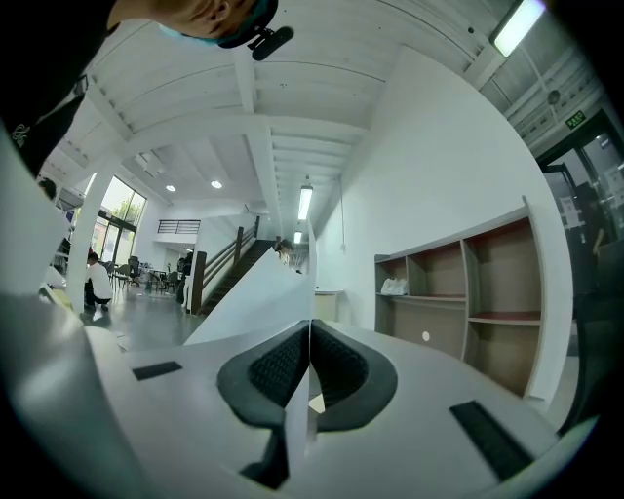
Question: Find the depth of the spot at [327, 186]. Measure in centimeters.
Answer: 271.2 centimeters

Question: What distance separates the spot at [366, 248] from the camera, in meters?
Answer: 1.432 meters

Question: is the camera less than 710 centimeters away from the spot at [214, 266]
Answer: yes

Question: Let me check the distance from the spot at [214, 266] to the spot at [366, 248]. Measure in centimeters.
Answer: 335.3 centimeters

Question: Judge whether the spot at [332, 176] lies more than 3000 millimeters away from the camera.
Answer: no

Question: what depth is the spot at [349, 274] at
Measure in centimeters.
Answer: 180.3 centimeters

